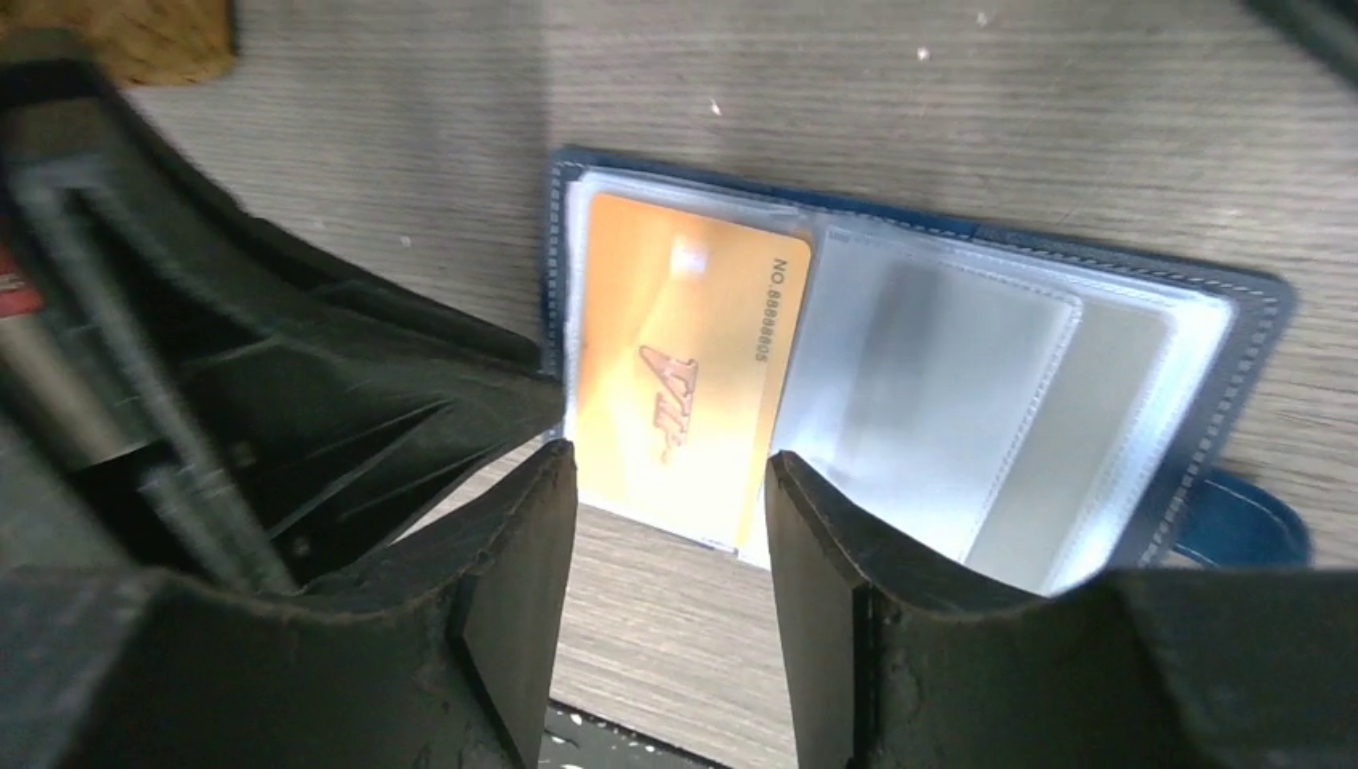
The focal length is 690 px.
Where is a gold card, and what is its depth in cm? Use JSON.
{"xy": [695, 279], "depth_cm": 16.8}
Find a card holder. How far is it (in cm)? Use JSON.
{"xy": [1025, 367], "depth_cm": 14.8}
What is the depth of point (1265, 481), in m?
0.143
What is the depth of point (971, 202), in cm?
14.4
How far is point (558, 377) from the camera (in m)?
0.192
